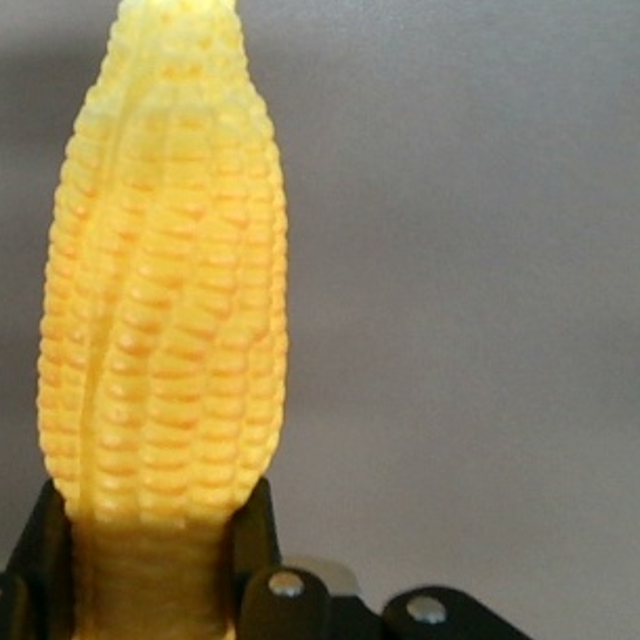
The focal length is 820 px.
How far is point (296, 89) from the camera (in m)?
0.218
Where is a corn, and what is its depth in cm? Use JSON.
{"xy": [160, 366], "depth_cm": 13.8}
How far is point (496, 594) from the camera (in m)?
0.257
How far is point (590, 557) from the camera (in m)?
0.251
